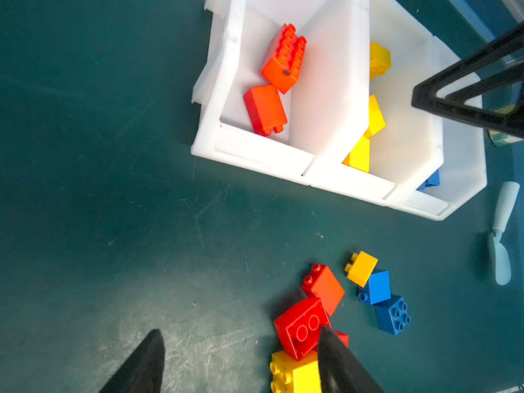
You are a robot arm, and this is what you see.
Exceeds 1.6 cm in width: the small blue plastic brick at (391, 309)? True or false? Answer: True
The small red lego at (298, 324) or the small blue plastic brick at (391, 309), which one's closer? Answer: The small red lego.
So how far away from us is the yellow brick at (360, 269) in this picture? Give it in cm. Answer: Estimated at 27.1 cm.
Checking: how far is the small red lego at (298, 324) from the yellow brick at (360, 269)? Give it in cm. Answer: That's roughly 10.2 cm.
